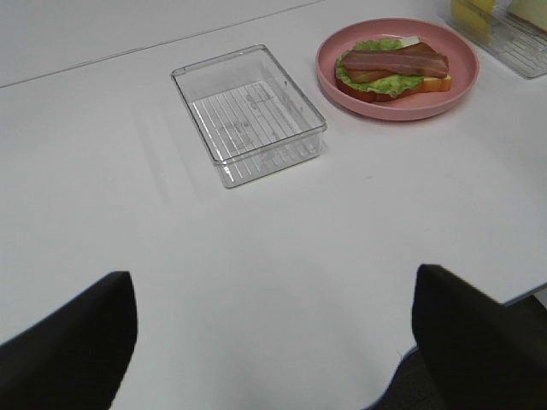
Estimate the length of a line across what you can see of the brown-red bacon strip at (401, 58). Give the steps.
True size ≈ 13.3 cm
Endpoints: (344, 57), (447, 60)
Size in pixels = √((447 − 344)² + (60 − 57)²) = 103 px
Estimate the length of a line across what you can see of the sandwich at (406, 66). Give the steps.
True size ≈ 14.6 cm
Endpoints: (335, 75), (448, 61)
Size in pixels = √((448 − 335)² + (75 − 61)²) = 114 px
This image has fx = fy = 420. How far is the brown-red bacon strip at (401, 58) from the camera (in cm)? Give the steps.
Distance = focal length × true size ÷ size in pixels = 420 × 13.3 ÷ 103 = 54.2 cm
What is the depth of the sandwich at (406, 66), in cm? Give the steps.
Distance = focal length × true size ÷ size in pixels = 420 × 14.6 ÷ 114 = 53.8 cm
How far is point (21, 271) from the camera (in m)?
0.42
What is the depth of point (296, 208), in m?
0.45
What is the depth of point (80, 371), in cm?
8.9
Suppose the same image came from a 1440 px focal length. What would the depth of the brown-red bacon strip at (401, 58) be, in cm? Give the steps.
Distance = focal length × true size ÷ size in pixels = 1440 × 13.3 ÷ 103 = 185.9 cm
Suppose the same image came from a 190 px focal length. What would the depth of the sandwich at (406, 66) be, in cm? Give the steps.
Distance = focal length × true size ÷ size in pixels = 190 × 14.6 ÷ 114 = 24.3 cm
